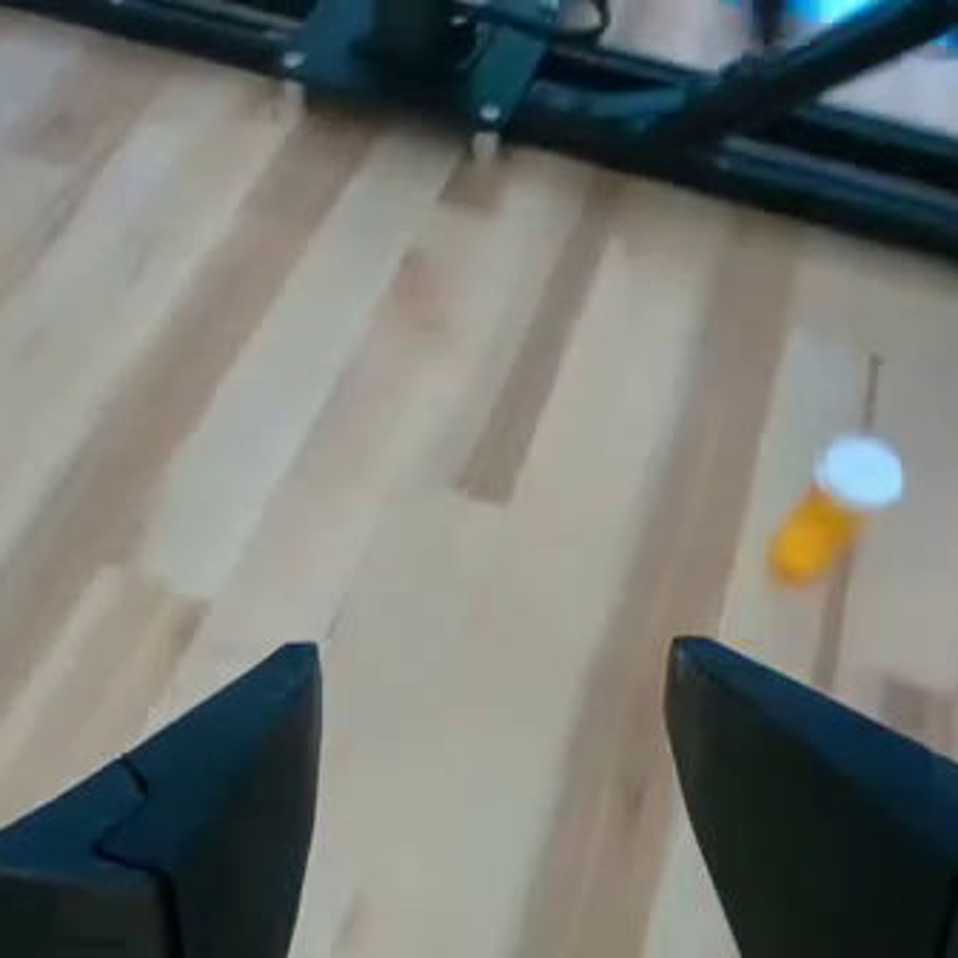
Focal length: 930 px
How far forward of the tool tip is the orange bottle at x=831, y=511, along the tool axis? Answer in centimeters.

Around 20.6 cm

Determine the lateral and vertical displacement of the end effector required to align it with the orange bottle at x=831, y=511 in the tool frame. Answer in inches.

Right by 5.4 in, then down by 2.0 in

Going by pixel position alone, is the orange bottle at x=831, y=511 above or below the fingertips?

Above

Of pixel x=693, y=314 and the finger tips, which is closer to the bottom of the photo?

The finger tips

